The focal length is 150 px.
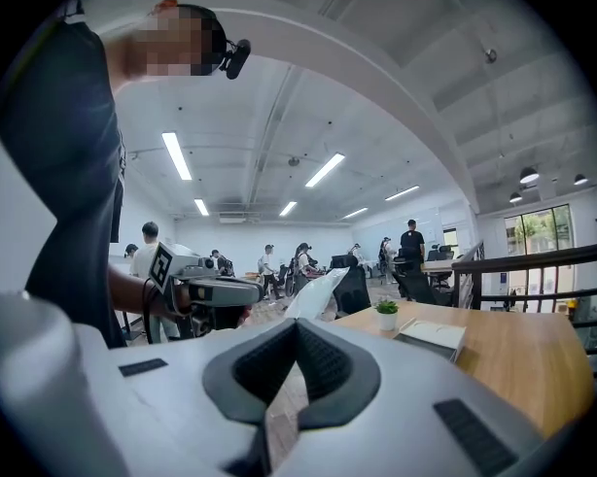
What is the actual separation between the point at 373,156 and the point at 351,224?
3679mm

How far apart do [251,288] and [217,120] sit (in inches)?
115.53

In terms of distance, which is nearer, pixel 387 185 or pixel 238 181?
pixel 238 181

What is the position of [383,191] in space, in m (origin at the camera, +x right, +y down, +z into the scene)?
(3.487, -1.941, 5.456)

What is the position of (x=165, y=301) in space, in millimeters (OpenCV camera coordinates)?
(-191, 89, 156)

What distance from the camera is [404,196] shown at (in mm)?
4877

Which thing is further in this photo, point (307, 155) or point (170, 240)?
point (170, 240)

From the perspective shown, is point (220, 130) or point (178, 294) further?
point (220, 130)

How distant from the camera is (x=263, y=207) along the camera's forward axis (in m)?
5.52

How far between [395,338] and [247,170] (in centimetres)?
396.5

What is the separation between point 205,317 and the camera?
189 millimetres

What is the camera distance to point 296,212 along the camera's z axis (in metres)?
6.03

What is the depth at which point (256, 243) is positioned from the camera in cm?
536.5

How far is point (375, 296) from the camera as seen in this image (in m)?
3.36

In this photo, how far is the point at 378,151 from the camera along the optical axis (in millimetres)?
3291

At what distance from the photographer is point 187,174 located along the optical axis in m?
2.16

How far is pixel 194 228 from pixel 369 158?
6162 mm
